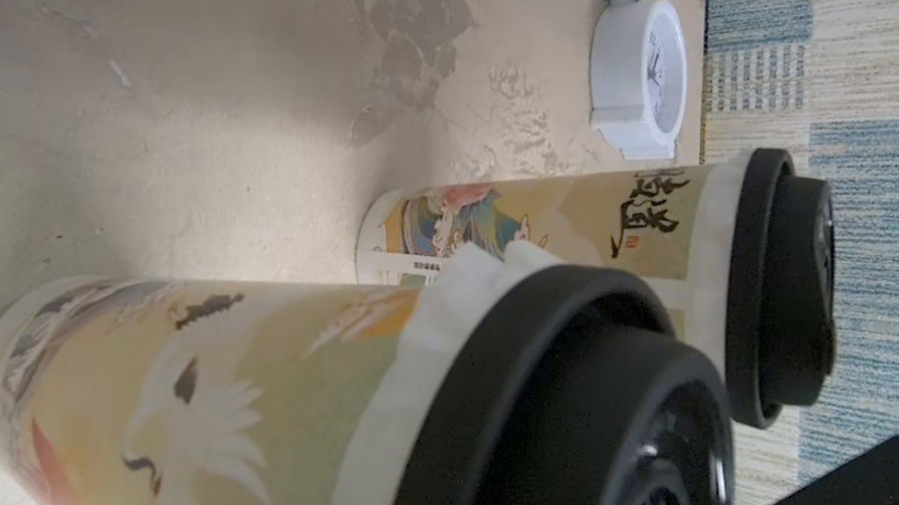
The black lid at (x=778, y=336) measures 3.1 centimetres across.
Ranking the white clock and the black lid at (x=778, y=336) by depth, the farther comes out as the white clock.
